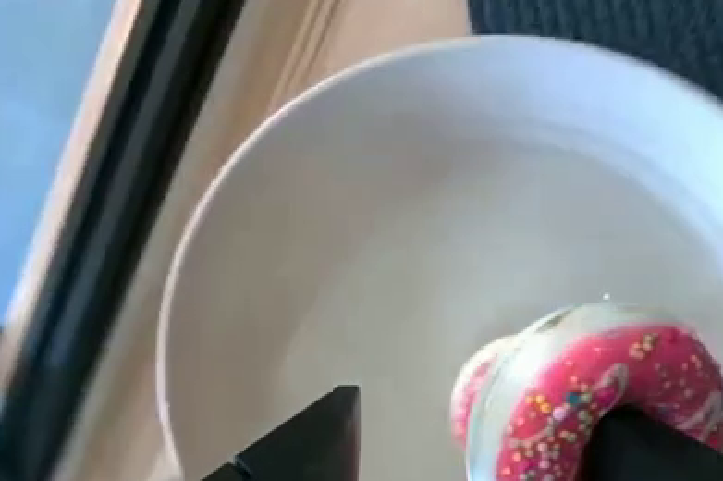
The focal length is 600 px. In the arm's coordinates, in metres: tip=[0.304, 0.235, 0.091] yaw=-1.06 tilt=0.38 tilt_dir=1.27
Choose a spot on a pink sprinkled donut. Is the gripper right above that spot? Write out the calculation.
Pink sprinkled donut: at (542, 448)
Going straight down, the gripper lands at: (481, 421)
Error right in the image ≈ 0.013 m
Error up in the image ≈ 0.002 m
Image right, in the arm's axes = (cos(yaw), sin(yaw)) = (cos(-1.06), sin(-1.06)) = (0.489, -0.872)
Image up, in the arm's axes = (-sin(yaw), cos(yaw)) = (0.872, 0.489)
Move = error right × image right + error up × image up = 0.013 × (0.489, -0.872) + 0.002 × (0.872, 0.489) = (0.008, -0.010) m
New position = tip + move = (0.304, 0.235) + (0.008, -0.010) = (0.312, 0.225) m
Length of the move = √(0.008² + (-0.010)²) = 0.013 m
Lined up (within 0.02 m)? 0.013 < 0.02, so yes
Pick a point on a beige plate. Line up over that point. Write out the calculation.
Beige plate: at (387, 239)
Going straight down, the gripper lands at: (481, 421)
Error right in the image ≈ -0.041 m
Error up in the image ≈ 0.038 m
Image right, in the arm's axes = (cos(yaw), sin(yaw)) = (cos(-1.06), sin(-1.06)) = (0.489, -0.872)
Image up, in the arm's axes = (-sin(yaw), cos(yaw)) = (0.872, 0.489)
Move = error right × image right + error up × image up = -0.041 × (0.489, -0.872) + 0.038 × (0.872, 0.489) = (0.013, 0.054) m
New position = tip + move = (0.304, 0.235) + (0.013, 0.054) = (0.317, 0.289) m
Length of the move = √(0.013² + 0.054²) = 0.056 m
Lined up to begin with (within 0.02 m)? 0.056 ≥ 0.02, so no
